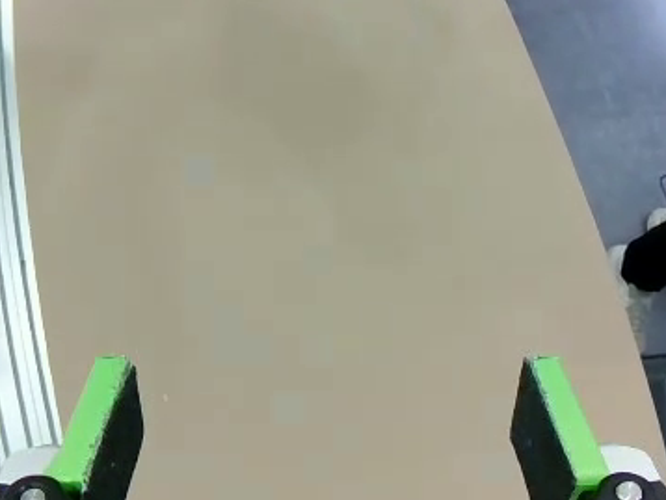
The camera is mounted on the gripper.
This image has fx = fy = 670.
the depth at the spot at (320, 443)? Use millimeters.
618 mm

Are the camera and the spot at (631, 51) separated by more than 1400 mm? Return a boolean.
true

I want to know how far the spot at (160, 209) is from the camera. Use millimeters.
655 mm

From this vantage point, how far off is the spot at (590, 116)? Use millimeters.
1850 mm

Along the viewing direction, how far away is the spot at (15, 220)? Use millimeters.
763 mm

